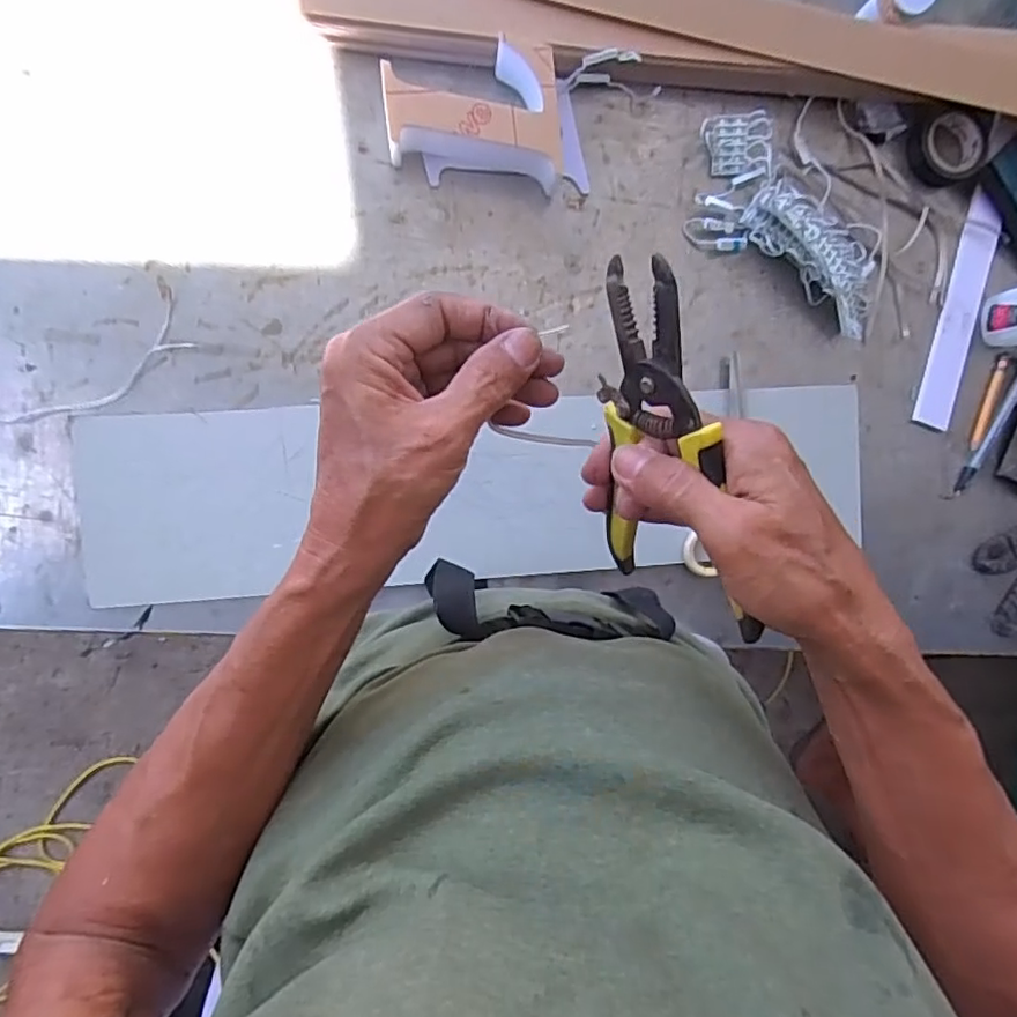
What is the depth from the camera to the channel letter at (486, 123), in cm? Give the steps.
Edges: (383, 113), (561, 113)
Actual size across the view ≈ 13.0 cm
Size in pixels = 561 - 383 = 178 px
Focal length ≈ 690 px
Depth = focal length · actual size / size in pixels = 690 · 13.0 / 178 = 50.4 cm
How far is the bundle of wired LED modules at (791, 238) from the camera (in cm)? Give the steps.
Edges: (700, 128), (860, 340)
Actual size across the view ≈ 21.0 cm
Size in pixels = √((860 - 700)² + (340 - 128)²) = 266 px
Depth = focal length · actual size / size in pixels = 690 · 21.0 / 266 = 54.5 cm
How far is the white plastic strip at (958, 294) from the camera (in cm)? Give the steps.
Edges: (989, 200), (929, 428)
Actual size across the view ≈ 20.0 cm
Size in pixels = √((989 - 929)² + (428 - 200)²) = 236 px
Depth = focal length · actual size / size in pixels = 690 · 20.0 / 236 = 58.5 cm
